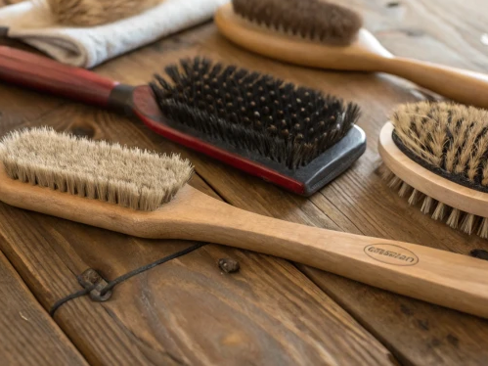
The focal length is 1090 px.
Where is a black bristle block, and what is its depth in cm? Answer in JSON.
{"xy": [253, 110], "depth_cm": 50.9}
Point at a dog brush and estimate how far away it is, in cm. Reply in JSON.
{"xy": [206, 218], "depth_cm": 46.6}
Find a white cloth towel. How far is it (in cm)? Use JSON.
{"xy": [119, 31], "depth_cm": 59.4}
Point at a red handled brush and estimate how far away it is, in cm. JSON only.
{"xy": [208, 113], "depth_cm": 51.4}
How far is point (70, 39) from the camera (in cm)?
57.7
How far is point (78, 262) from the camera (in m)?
0.463
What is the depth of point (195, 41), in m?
0.623
